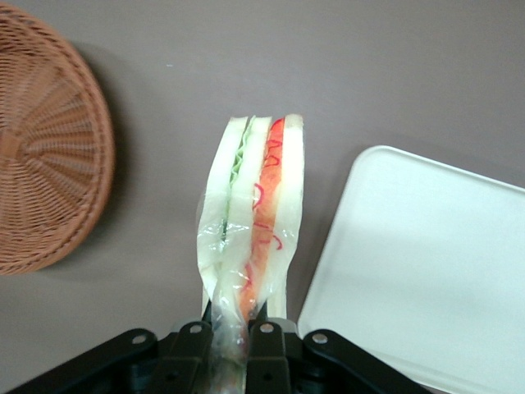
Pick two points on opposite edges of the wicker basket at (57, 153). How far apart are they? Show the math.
Physical span: about 23.7 cm
Edge pixels: (57, 33), (57, 260)
Apparent span = 260 - 33 = 227 px
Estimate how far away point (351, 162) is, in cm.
37.2
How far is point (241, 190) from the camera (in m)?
0.152
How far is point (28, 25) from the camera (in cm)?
31.7
